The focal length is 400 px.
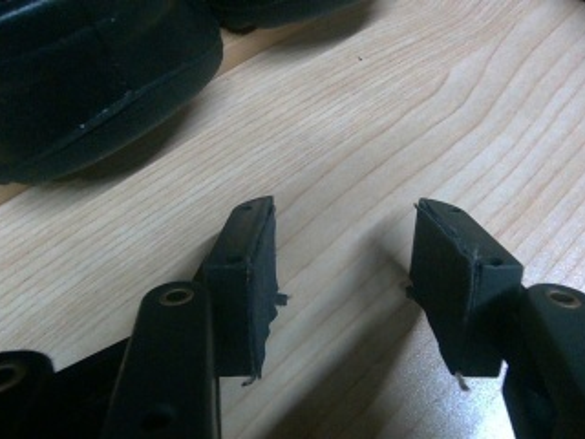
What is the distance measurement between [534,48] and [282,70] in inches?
3.87

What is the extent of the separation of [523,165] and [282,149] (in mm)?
79

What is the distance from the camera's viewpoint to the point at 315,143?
129 millimetres

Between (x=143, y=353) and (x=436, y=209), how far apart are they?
0.214 feet

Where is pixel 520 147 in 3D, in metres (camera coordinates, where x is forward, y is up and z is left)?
(0.128, 0.024, -0.076)

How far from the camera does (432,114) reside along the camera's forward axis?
135 mm

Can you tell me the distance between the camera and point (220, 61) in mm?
116

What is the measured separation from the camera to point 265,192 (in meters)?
0.121

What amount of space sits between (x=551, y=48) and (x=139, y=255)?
166 millimetres

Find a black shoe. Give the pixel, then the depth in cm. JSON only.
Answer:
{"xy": [59, 83], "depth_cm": 8.6}

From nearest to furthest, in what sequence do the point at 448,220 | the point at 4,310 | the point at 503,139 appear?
the point at 448,220 < the point at 4,310 < the point at 503,139

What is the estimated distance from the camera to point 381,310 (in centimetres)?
10.5

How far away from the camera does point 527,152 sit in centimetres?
12.7

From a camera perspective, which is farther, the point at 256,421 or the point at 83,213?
the point at 83,213

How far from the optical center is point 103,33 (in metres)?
0.086

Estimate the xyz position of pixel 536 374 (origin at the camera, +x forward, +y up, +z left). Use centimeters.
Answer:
(6.3, -2.5, -4.0)

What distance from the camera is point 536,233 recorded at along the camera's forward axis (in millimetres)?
115

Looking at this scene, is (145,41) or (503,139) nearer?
(145,41)
